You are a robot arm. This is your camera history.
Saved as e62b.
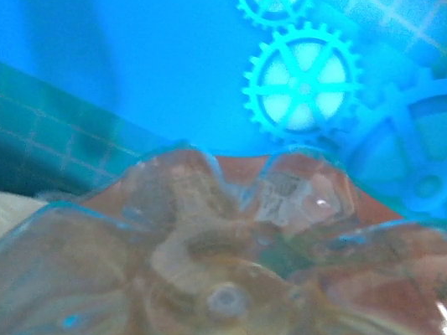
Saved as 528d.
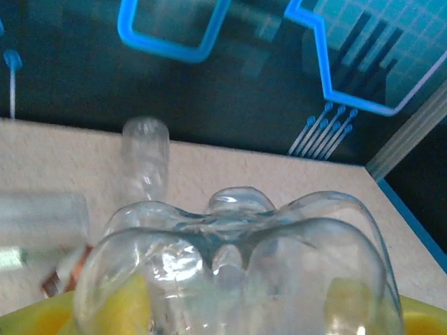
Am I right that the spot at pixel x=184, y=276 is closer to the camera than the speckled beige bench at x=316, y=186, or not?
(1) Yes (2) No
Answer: 1
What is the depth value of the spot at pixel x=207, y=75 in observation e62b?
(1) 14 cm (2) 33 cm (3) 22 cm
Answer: 2
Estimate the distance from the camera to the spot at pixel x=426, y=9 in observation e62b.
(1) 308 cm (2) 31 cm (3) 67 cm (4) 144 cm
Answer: 2
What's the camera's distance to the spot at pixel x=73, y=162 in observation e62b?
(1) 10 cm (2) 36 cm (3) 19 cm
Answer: 2
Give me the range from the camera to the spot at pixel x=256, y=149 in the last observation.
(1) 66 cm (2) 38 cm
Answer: 1
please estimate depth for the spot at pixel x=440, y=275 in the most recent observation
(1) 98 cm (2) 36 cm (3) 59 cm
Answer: 3
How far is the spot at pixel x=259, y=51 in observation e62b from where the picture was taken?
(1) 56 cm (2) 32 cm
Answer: 2
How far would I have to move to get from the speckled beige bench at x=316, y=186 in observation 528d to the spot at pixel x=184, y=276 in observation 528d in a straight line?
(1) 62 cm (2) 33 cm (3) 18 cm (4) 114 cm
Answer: 1
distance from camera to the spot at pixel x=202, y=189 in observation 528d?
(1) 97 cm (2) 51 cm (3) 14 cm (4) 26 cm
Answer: 2
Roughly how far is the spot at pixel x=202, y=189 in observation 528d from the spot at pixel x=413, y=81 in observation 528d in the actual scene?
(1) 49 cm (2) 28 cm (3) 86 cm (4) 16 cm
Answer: 1
